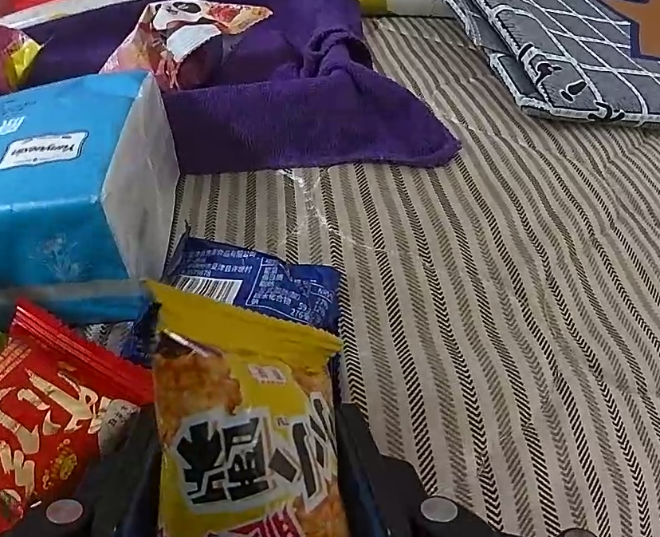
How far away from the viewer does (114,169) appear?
0.398 ft

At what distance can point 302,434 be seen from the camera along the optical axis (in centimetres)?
8.6

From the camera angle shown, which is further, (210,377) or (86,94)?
(86,94)

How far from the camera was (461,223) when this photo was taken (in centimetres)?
18.9

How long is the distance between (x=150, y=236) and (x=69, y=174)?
4.0 centimetres

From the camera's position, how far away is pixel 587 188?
0.688 ft

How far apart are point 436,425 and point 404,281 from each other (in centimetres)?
5.5

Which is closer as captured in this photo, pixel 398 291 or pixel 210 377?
pixel 210 377

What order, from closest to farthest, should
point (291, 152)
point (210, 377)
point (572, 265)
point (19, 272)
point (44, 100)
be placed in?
point (210, 377) → point (19, 272) → point (44, 100) → point (572, 265) → point (291, 152)

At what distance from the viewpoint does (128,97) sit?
14.5 cm

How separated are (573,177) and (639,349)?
99 mm

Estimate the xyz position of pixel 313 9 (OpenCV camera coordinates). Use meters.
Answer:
(-0.005, -0.177, 0.303)

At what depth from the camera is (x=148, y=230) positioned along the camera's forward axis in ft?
0.49

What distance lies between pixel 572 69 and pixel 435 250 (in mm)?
160

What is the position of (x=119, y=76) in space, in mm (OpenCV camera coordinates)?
(-75, -72, 159)

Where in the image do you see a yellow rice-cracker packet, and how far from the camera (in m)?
(258, 481), 0.077 m

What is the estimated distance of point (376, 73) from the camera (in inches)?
8.13

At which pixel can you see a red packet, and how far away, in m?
(11,434), 0.095 m

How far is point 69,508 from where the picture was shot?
68 mm
